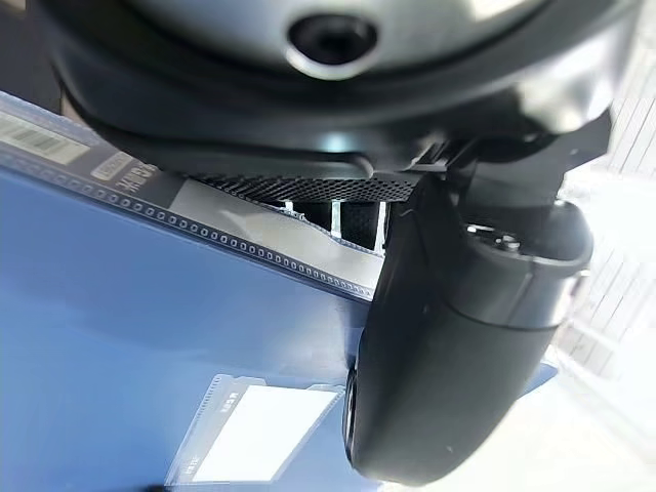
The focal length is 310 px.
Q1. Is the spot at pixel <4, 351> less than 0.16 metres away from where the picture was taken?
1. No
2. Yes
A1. 2

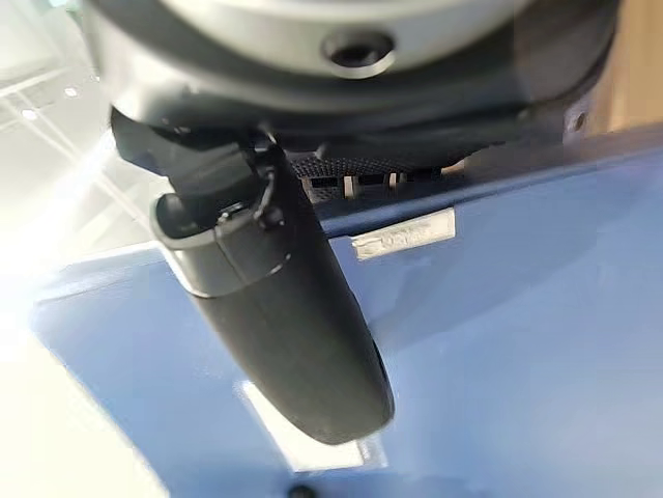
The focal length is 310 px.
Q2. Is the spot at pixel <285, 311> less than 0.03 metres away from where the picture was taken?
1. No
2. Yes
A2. 1

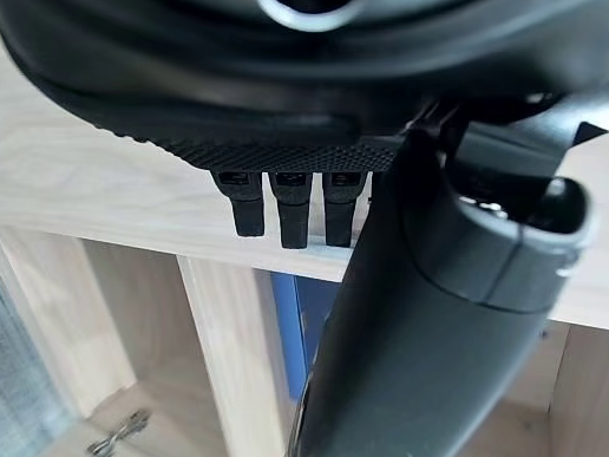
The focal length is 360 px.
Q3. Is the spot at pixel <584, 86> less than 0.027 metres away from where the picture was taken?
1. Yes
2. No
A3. 2

